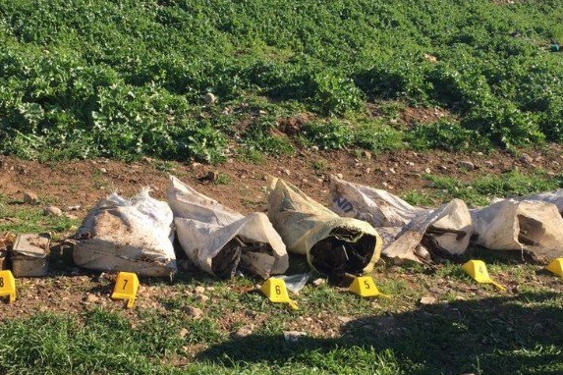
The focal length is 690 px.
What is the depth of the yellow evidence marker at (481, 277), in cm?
547.3
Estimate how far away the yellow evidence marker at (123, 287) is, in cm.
451.6
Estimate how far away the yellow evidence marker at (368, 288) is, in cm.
499.2
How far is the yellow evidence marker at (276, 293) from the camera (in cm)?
474.6
